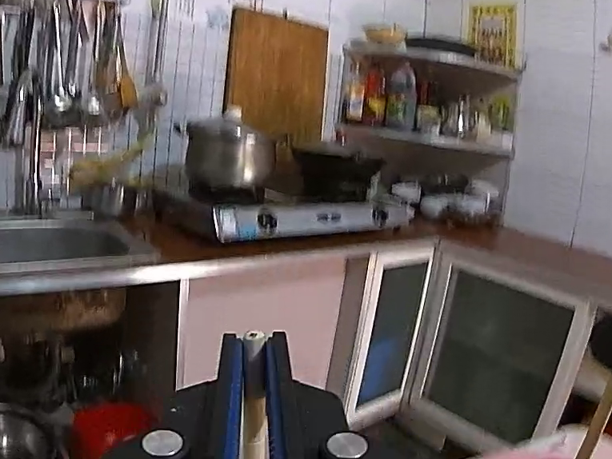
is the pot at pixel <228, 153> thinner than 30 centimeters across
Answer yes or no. yes
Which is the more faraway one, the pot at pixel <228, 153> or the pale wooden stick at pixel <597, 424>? the pot
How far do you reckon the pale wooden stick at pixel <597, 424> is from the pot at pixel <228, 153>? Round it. 115 centimeters
